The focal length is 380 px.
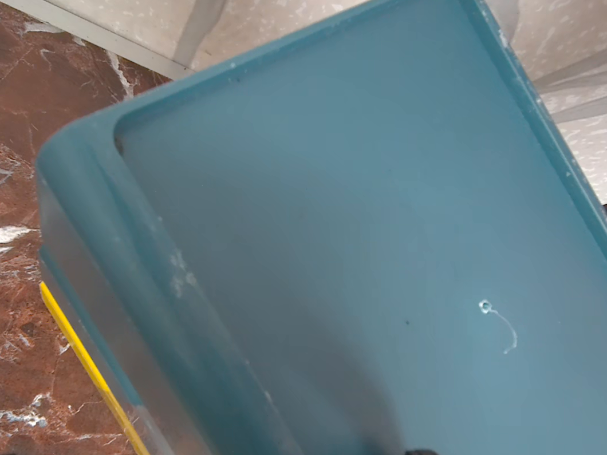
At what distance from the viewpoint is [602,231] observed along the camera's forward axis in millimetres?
207

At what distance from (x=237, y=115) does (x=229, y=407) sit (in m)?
0.07

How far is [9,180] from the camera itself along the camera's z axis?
0.25 meters

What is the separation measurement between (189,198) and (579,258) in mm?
178

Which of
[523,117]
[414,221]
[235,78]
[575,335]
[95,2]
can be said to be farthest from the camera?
[95,2]

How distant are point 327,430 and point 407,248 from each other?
0.200 ft

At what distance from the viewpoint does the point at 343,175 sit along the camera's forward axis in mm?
125

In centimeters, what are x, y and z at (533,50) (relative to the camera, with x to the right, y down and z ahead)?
(18.8, -14.0, 39.4)

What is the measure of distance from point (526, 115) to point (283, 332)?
0.16 meters

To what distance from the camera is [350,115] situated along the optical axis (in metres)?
0.14

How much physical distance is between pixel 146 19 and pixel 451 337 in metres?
0.35

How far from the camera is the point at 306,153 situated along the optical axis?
0.12 meters

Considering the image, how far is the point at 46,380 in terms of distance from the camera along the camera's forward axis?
22.8 centimetres

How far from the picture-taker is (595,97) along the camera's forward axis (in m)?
0.45

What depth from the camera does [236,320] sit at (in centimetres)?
8.8

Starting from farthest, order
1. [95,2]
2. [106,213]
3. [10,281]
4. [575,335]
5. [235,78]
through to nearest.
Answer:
[95,2] → [10,281] → [575,335] → [235,78] → [106,213]

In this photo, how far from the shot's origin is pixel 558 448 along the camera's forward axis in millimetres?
148

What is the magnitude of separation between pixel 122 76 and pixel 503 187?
29.8cm

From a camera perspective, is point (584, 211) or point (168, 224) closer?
point (168, 224)

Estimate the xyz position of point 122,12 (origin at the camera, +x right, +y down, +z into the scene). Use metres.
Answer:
(-0.165, -0.184, 0.335)

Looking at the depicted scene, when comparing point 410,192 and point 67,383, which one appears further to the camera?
point 67,383

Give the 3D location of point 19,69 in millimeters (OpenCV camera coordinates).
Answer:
(-224, -120, 272)
